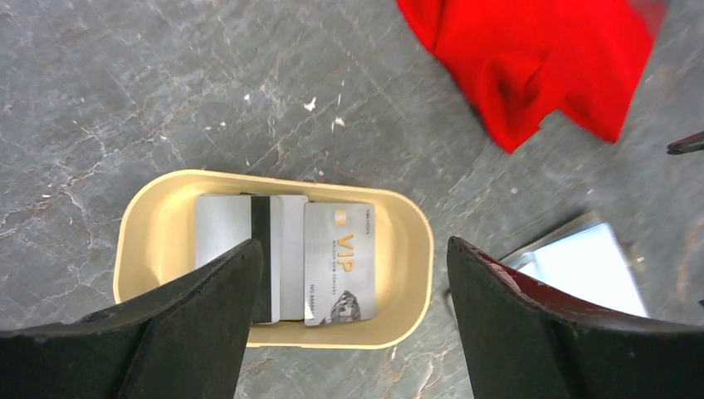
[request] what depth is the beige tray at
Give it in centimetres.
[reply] I'd estimate 23.6 centimeters.
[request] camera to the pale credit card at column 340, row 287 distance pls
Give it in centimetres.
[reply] About 25.8 centimeters from the camera.
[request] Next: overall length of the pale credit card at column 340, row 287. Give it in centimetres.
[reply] 8.4 centimeters end to end.
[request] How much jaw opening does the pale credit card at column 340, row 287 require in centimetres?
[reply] I'd say 5.2 centimeters.
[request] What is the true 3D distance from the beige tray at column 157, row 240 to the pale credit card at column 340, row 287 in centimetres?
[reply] Looks like 12.7 centimeters.
